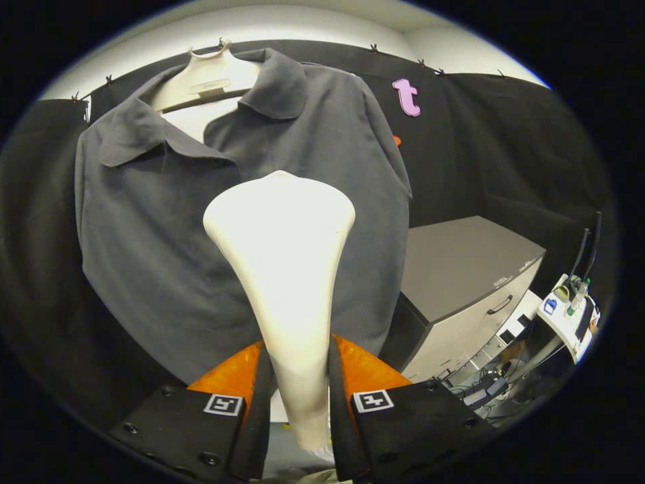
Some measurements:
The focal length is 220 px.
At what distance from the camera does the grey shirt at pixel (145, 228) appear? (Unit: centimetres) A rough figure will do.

It's 20 centimetres away.

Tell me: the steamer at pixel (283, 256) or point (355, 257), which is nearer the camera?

It's the steamer at pixel (283, 256).

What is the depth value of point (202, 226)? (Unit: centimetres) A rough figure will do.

The depth is 23 centimetres.

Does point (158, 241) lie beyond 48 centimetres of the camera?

No.

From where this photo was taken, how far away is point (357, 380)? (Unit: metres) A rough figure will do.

Around 0.08 metres.

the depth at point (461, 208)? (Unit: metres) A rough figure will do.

That's 1.32 metres.

